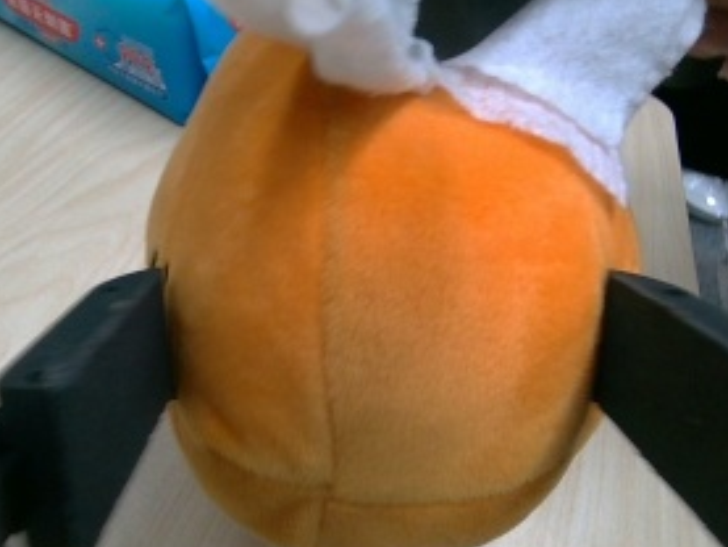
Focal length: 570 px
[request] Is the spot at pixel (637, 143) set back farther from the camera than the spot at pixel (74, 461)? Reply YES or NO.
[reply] YES.
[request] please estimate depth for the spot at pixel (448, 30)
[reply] 8.6 cm.
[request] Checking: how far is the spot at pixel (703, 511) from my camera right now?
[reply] 7.6 cm.
